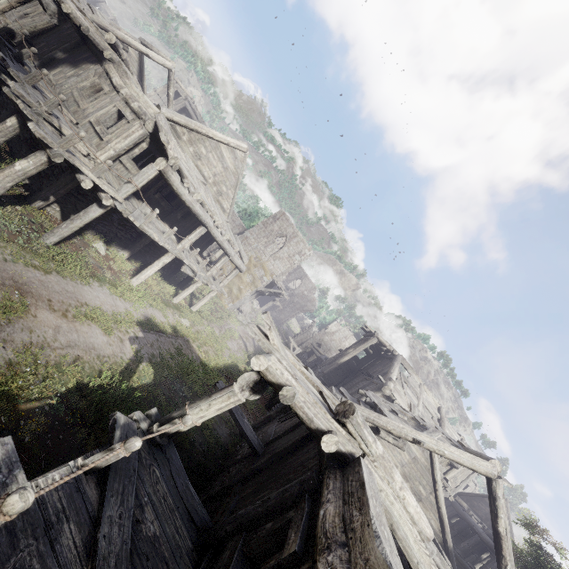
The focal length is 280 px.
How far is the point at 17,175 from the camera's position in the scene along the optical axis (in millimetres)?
7926

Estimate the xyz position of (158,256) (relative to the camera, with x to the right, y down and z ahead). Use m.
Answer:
(-7.80, -1.74, 17.64)

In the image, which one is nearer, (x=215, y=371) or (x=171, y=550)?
(x=171, y=550)

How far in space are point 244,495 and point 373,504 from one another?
3820 millimetres

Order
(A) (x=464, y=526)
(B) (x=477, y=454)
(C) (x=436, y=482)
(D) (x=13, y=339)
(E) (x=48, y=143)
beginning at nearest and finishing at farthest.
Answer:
(D) (x=13, y=339) < (E) (x=48, y=143) < (B) (x=477, y=454) < (C) (x=436, y=482) < (A) (x=464, y=526)

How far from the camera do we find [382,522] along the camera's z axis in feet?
11.3

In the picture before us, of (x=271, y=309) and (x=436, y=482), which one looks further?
(x=271, y=309)

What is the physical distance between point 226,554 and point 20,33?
683 inches

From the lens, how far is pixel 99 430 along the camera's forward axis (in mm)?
6867

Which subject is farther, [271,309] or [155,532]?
[271,309]

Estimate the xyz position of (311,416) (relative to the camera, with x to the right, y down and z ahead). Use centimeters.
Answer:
(50, 246, 530)

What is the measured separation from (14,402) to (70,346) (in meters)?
2.19

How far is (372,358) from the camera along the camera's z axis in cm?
2677

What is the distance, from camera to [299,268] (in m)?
55.8

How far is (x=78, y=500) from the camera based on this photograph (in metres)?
3.59

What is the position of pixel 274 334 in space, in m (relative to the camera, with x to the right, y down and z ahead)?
(-0.24, 1.19, 6.77)

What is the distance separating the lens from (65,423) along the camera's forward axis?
648 centimetres

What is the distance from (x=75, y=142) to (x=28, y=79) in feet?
12.2

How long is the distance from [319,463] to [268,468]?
2.29 metres

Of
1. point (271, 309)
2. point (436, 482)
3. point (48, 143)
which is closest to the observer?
point (48, 143)

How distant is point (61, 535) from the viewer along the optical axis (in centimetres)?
320

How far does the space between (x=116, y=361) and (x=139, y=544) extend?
638cm

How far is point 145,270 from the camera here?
1440cm
